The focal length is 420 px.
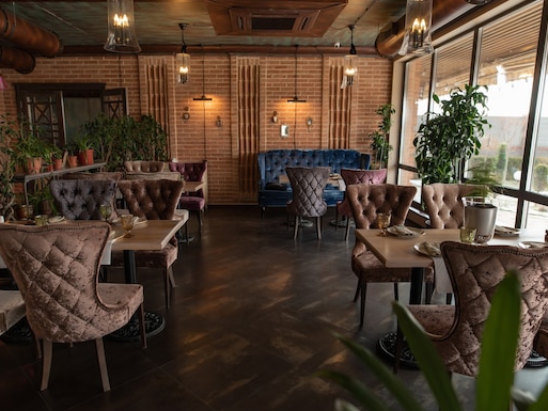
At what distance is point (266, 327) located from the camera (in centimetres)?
319

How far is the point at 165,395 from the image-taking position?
2.36 m

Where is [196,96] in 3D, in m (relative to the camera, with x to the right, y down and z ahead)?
(-1.51, -2.10, 8.05)

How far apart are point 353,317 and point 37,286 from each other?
229cm

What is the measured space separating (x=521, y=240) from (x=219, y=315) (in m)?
2.26

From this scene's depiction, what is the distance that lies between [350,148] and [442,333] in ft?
20.9

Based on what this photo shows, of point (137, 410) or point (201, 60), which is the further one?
point (201, 60)

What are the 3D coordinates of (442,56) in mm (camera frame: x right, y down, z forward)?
(2536, -2247, 6325)

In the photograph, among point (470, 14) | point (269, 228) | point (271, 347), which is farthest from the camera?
point (269, 228)

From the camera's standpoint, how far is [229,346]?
9.54 ft

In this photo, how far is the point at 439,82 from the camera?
252 inches

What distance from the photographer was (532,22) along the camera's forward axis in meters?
4.24

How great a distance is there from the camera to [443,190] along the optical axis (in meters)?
3.56

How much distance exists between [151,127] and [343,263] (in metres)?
4.75

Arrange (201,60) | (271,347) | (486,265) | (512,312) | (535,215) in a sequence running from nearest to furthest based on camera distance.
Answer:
1. (512,312)
2. (486,265)
3. (271,347)
4. (535,215)
5. (201,60)

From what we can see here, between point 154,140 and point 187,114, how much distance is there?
2.73 ft

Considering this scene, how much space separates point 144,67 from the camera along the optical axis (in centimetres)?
788

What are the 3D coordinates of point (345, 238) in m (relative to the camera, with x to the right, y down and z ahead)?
(1.00, 0.46, 5.82)

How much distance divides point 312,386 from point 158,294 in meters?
1.89

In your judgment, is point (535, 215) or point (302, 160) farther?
point (302, 160)

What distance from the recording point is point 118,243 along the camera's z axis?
257cm

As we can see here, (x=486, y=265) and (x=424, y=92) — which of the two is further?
(x=424, y=92)

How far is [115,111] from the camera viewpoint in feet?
26.4
